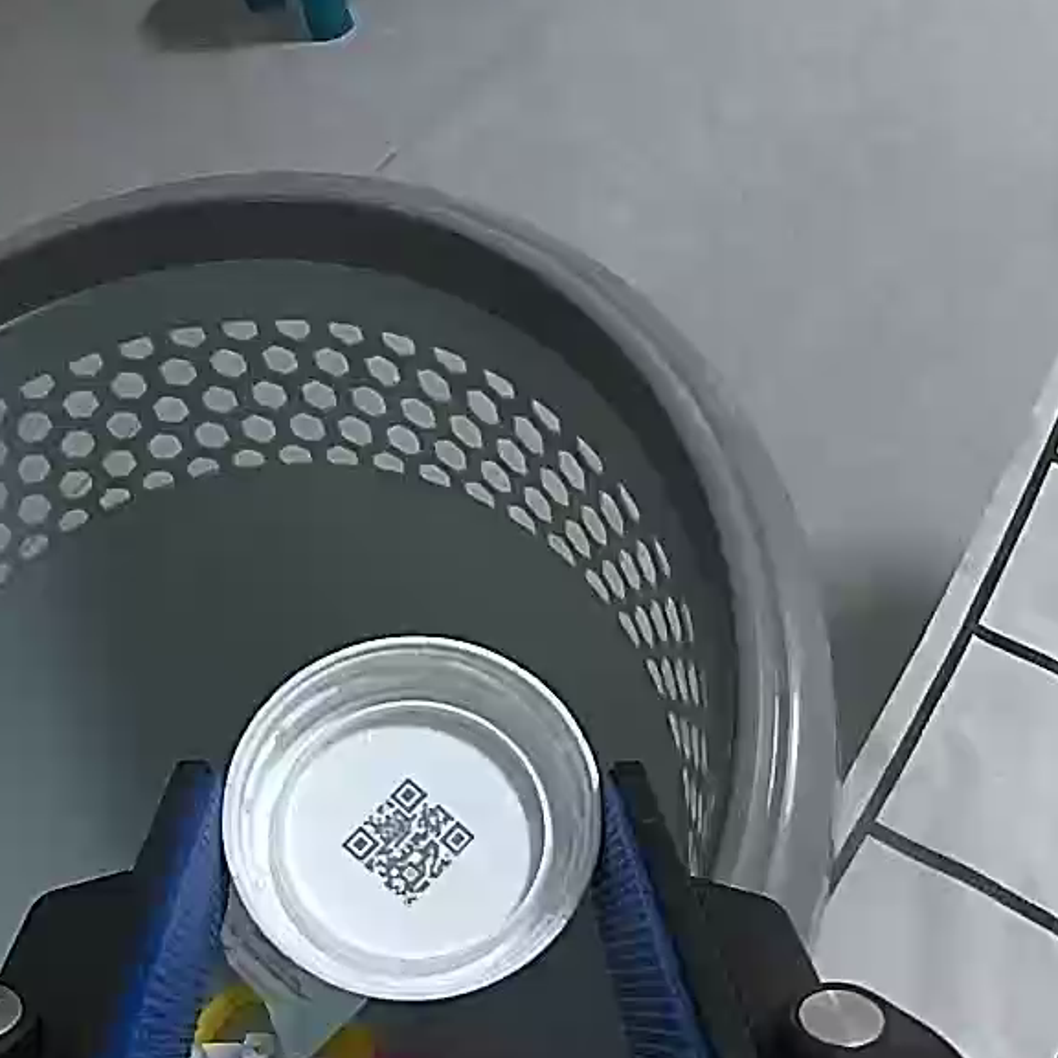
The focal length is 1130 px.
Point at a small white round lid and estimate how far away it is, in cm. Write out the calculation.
Pixel: (416, 818)
Edges: (403, 638), (419, 998)
Span in the image = √((419 - 403)² + (998 - 638)²) = 360 px
True span ≈ 4.2 cm
Depth = focal length · true span / span in the image = 1130 · 4.2 / 360 = 13.2 cm
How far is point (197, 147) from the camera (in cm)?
108.8
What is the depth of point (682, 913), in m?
0.092
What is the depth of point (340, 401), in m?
0.288
